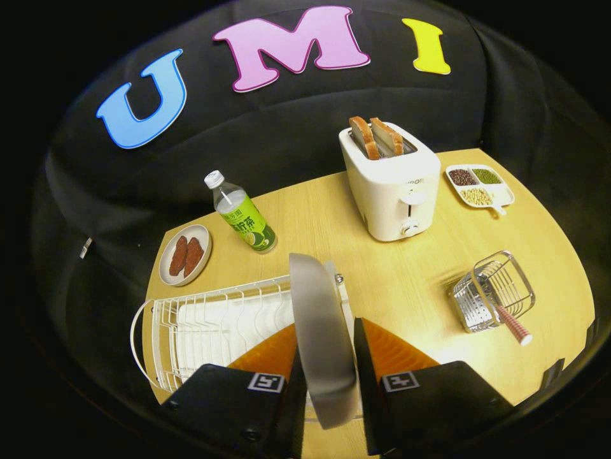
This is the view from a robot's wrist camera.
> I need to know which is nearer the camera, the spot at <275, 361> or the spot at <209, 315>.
The spot at <275, 361>.
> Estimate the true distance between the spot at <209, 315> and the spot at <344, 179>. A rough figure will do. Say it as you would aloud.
Forty-eight centimetres.
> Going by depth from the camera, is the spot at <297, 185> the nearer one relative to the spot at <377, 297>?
No.
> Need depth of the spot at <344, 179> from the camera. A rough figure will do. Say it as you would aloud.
Fifty-two centimetres.
